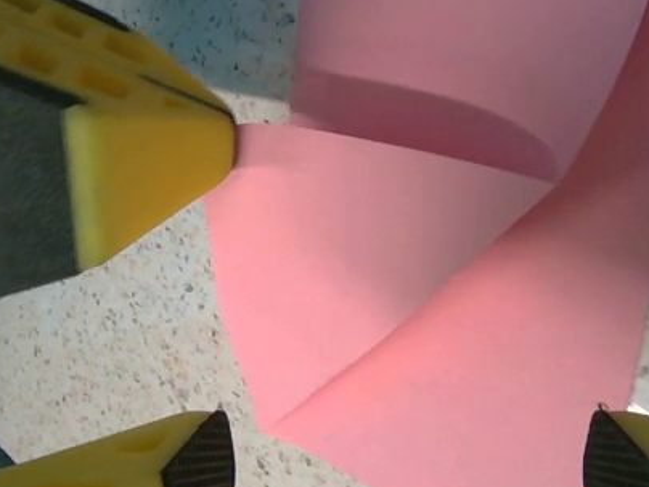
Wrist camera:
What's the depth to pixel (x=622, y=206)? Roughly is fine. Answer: Maybe 11 cm.
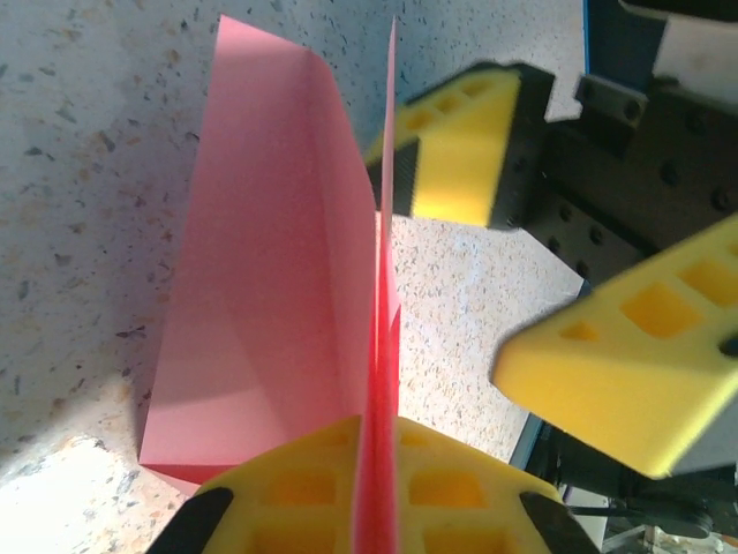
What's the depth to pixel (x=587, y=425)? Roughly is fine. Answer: Maybe 9 cm.
